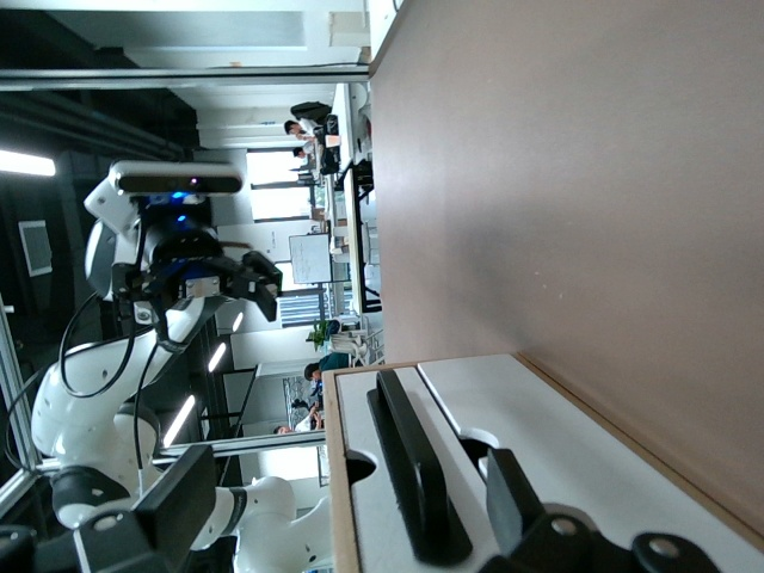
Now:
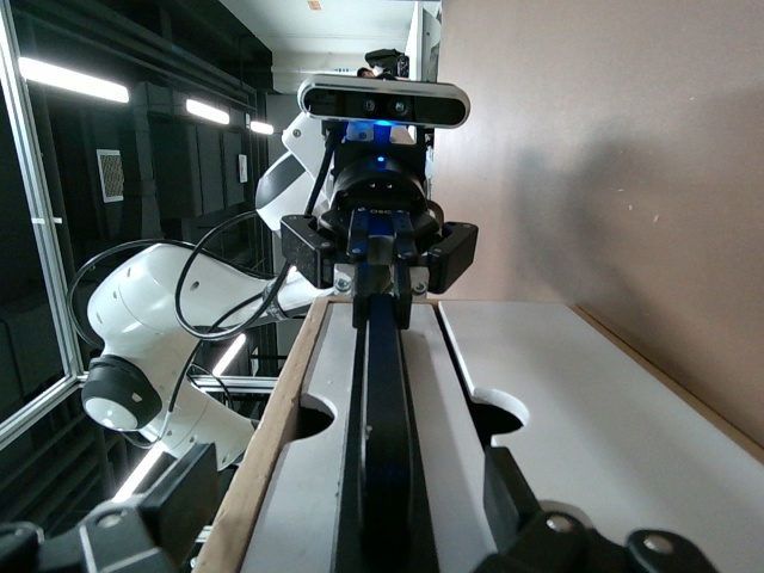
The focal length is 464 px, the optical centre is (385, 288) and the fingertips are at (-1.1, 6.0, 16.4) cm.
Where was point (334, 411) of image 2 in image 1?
[374, 458]
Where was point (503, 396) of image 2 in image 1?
[480, 432]
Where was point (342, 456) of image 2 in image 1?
[392, 486]
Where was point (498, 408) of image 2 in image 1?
[478, 441]
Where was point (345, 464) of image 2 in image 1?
[396, 491]
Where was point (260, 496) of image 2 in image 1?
[352, 516]
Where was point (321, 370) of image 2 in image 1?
[353, 431]
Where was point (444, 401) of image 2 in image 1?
[444, 440]
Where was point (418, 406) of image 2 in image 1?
[433, 445]
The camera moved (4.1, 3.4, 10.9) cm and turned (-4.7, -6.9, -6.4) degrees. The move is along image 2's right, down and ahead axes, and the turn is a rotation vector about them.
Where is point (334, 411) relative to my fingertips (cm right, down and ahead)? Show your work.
In image 1: (374, 458)
Lens distortion: small
Without the rotation = (374, 458) rotated by (4.7, 6.9, 6.4) degrees = (413, 417)
Parallax in x = 413 - 334 = 79 px
Pixels from centre = 413 - 385 = 28 px
Depth = (focal length * move right - pixels from centre * move ahead) / parallax = (464 * 4.1 - 28 * 10.9) / 79 = (1902.4 - 305.2) / 79 = 1597.2 / 79 = 20.2 cm
Right of the camera = (x - centre x) * depth / focal length = (334 - 385) * 20.2 / 464 = -2.2 cm
Down from the camera = (y - centre y) * depth / focal length = (411 - 288) * 20.2 / 464 = 5.4 cm
Offset = (right, down, depth) - fingertips = (-2.2, 5.4, 20.2) - (-1.1, 6.0, 16.4) = (-1.1, -0.6, 3.8) cm
Would the fingertips close on that exact spot? no
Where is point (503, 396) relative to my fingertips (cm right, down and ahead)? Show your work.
In image 1: (480, 432)
Lens distortion: small
Without the rotation = (480, 432) rotated by (4.7, 6.9, 6.4) degrees = (522, 408)
Parallax in x = 522 - 503 = 19 px
Pixels from centre = 522 - 385 = 137 px
Depth = (focal length * move right - pixels from centre * move ahead) / parallax = (464 * 4.1 - 137 * 10.9) / 19 = (1902.4 - 1493.3) / 19 = 409.1 / 19 = 21.5 cm
Right of the camera = (x - centre x) * depth / focal length = (503 - 385) * 21.5 / 464 = 5.5 cm
Down from the camera = (y - centre y) * depth / focal length = (396 - 288) * 21.5 / 464 = 5.0 cm
Offset = (right, down, depth) - fingertips = (5.5, 5.0, 21.5) - (-1.1, 6.0, 16.4) = (6.6, -1.0, 5.1) cm
Would the fingertips close on that exact spot? no
